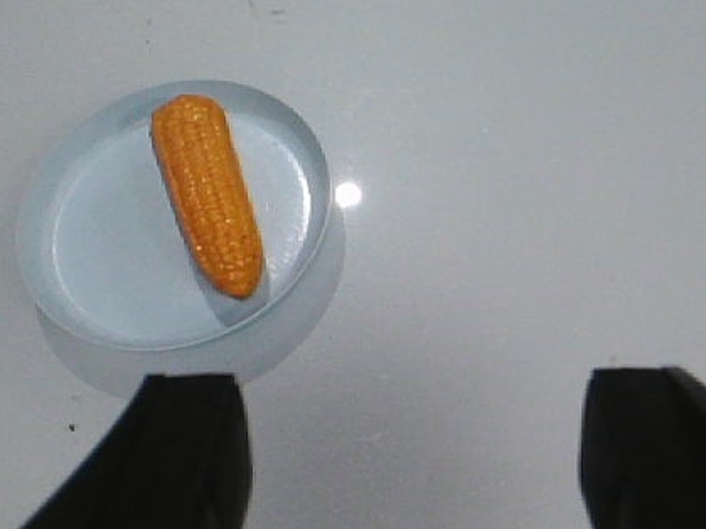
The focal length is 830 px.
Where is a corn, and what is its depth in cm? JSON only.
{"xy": [209, 194], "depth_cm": 45.8}
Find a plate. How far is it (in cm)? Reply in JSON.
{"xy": [115, 248], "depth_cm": 49.2}
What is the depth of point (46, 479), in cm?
43.1
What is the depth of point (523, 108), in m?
0.53
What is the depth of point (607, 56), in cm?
54.2
